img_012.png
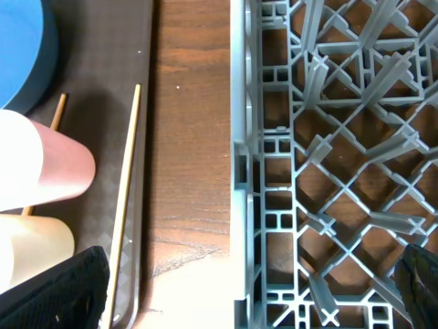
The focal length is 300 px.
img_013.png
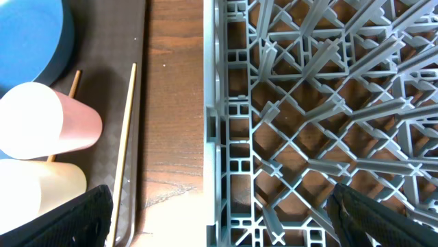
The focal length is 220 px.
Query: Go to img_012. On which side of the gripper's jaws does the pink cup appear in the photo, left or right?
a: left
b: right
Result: a
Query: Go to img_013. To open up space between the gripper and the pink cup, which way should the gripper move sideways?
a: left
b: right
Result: b
